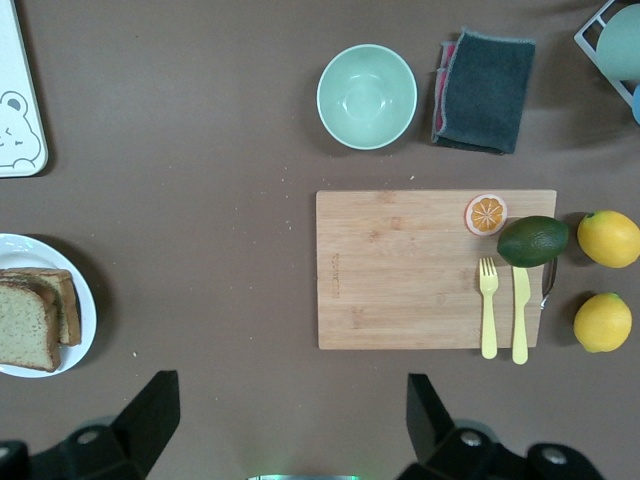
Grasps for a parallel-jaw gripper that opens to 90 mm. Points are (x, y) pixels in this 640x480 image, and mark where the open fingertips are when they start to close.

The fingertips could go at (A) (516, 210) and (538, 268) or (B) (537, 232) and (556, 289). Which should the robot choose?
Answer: A

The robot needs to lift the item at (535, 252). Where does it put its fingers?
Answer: [[506, 266], [554, 213]]

